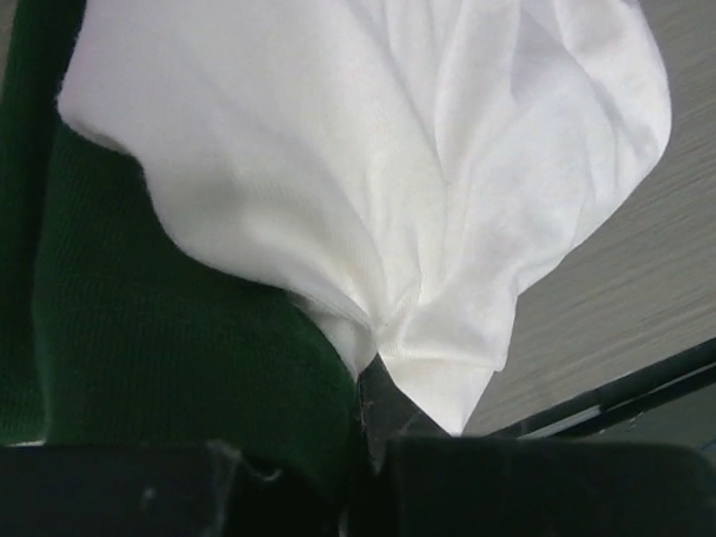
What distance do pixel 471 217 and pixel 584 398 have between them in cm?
25.5

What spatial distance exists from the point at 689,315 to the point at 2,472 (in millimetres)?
387

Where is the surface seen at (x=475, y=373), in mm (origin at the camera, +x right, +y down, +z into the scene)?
(38, 34, 176)

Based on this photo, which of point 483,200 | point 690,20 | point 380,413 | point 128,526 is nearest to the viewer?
point 128,526

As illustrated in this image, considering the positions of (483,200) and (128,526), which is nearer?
(128,526)

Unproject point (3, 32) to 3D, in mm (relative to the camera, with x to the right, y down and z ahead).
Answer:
(-141, -94, 212)

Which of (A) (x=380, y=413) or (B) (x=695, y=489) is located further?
(A) (x=380, y=413)

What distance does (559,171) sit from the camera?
0.180 m

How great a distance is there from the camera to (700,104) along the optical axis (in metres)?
0.275

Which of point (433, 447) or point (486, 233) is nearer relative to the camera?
point (433, 447)

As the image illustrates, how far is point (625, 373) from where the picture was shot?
1.172 feet

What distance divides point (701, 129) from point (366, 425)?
0.924 feet

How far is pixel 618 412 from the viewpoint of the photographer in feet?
1.245

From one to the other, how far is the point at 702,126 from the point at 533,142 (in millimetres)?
167

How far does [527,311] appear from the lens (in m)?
0.320

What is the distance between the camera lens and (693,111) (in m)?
0.277

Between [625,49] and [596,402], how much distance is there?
0.829 feet

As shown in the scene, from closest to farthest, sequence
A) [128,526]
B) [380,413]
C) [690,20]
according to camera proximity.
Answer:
[128,526] < [380,413] < [690,20]

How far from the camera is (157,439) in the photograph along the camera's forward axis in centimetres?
7.7

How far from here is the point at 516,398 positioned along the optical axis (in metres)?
0.353

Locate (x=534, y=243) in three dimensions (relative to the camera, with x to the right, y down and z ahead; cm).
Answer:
(5.8, -0.8, 17.9)

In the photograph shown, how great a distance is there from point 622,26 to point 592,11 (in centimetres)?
1.3

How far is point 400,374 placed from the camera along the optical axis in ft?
0.530
